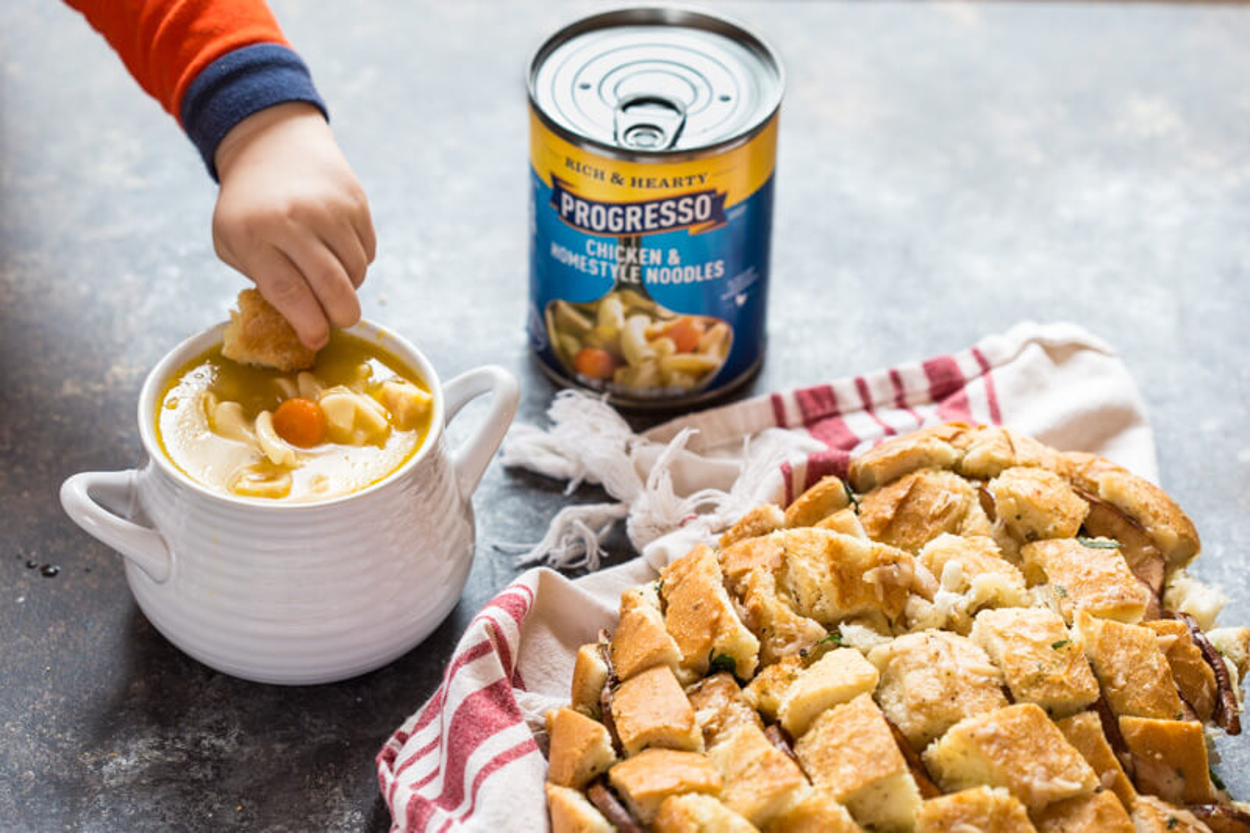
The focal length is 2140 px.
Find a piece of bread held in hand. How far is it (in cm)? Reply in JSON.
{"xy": [263, 336], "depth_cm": 71.6}
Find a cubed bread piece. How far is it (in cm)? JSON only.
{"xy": [1011, 757], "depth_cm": 63.5}
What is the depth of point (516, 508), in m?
0.81
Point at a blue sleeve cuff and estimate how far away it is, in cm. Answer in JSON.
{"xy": [242, 92], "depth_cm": 76.6}
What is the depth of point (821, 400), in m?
0.84
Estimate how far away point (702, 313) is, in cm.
81.3
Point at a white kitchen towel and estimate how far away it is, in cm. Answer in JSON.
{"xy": [683, 511], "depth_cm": 78.4}
